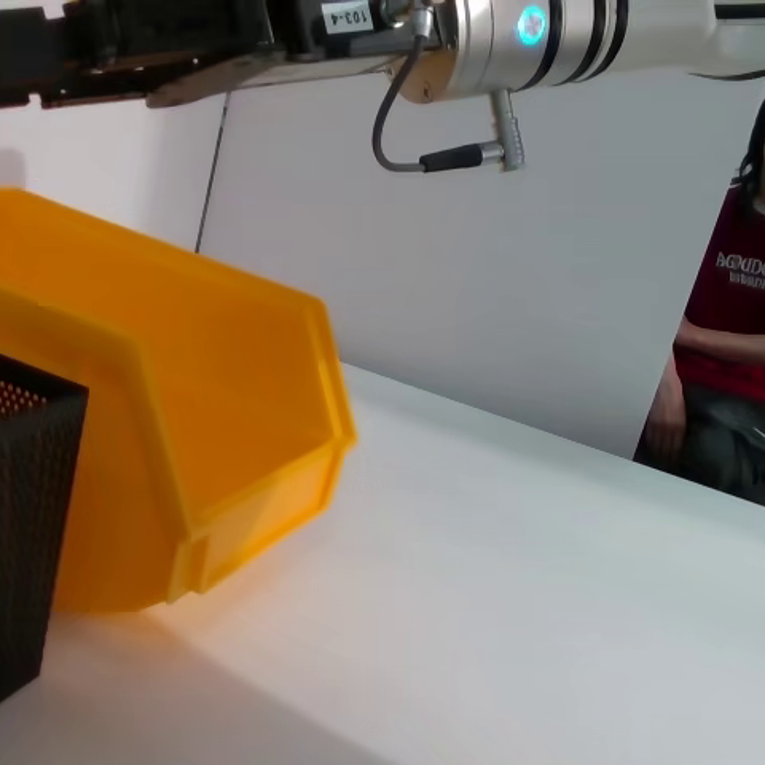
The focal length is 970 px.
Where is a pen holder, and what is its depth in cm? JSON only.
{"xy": [19, 528], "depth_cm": 29.8}
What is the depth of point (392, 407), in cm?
71.9
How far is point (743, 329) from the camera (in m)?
2.22
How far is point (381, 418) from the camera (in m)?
0.69
